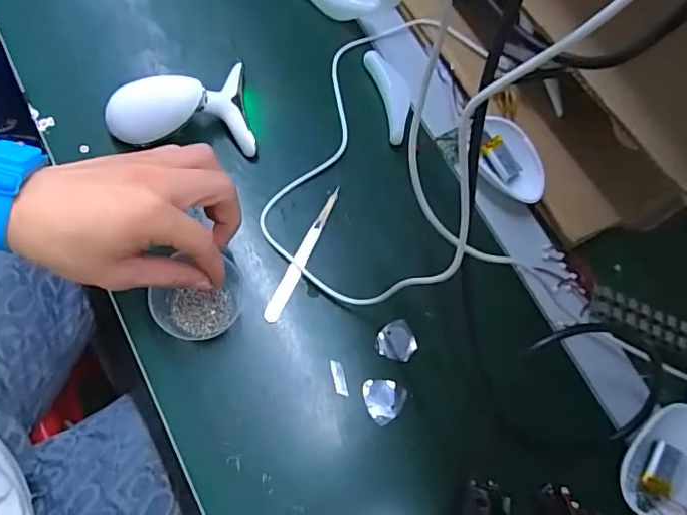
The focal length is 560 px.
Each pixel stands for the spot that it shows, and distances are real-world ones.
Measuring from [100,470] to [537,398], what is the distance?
38.5cm

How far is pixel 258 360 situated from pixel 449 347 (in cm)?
14.8

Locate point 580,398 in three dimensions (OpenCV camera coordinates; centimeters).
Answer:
(17.8, 10.6, 43.7)

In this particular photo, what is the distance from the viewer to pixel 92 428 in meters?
0.543

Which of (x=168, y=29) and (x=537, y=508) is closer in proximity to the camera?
(x=537, y=508)

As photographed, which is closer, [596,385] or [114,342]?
[596,385]

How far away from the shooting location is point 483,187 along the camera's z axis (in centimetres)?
48.1

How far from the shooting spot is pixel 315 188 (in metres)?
0.467

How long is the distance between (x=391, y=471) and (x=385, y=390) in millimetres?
57

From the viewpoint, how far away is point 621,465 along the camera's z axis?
0.421 meters

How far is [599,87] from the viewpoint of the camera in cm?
44.3

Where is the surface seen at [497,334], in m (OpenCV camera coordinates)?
(0.118, 0.059, 0.442)

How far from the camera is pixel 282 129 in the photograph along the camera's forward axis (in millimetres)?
500

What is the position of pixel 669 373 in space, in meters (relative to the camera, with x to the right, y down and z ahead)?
(0.243, 0.087, 0.440)

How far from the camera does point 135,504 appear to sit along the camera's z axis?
19.53 inches

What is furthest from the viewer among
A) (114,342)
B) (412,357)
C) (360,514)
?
(114,342)

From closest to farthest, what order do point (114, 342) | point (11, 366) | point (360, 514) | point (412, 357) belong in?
point (360, 514), point (412, 357), point (11, 366), point (114, 342)

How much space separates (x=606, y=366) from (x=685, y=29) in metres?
0.278

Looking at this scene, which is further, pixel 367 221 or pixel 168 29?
pixel 168 29

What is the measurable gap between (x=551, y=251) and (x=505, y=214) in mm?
48

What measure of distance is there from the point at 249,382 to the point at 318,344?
59 mm

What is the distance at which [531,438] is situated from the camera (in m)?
0.426

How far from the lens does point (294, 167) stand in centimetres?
47.5
